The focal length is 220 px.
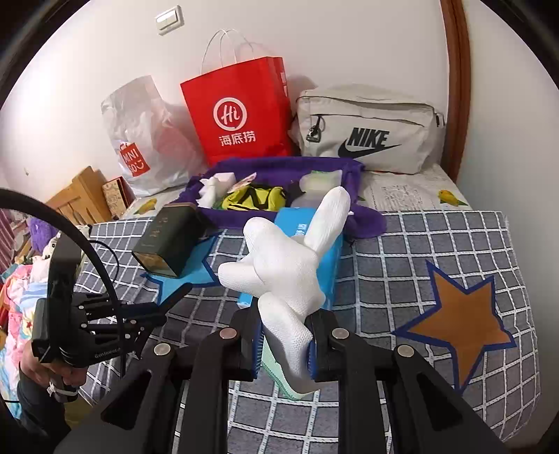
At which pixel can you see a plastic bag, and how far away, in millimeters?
(147, 140), 404 millimeters

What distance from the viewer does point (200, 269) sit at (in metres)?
0.320

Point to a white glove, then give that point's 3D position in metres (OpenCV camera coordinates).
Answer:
(290,269), at (0.003, 0.014, 0.093)

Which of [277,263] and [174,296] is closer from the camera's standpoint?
[277,263]

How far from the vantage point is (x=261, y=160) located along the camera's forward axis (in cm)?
48.8

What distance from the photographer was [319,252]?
0.106 m

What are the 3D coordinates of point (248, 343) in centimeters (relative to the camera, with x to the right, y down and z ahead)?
(-1.4, 4.0, 7.4)

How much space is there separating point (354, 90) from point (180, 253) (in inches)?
19.55

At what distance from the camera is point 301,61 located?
1.409 feet

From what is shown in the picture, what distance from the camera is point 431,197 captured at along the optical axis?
0.358 metres

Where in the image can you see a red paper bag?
(241,112)

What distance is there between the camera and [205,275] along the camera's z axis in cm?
30.9

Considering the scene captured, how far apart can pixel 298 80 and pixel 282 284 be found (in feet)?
1.928

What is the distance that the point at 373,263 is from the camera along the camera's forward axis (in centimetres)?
27.6

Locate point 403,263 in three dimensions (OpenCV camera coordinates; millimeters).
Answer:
(167, 37, 267)

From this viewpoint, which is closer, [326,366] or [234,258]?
[326,366]

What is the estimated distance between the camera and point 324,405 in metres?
0.161

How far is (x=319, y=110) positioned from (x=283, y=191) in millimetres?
213

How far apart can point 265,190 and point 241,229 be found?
9.2 cm

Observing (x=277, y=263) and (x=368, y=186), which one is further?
(x=368, y=186)

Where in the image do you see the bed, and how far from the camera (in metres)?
[407,250], 0.279 metres
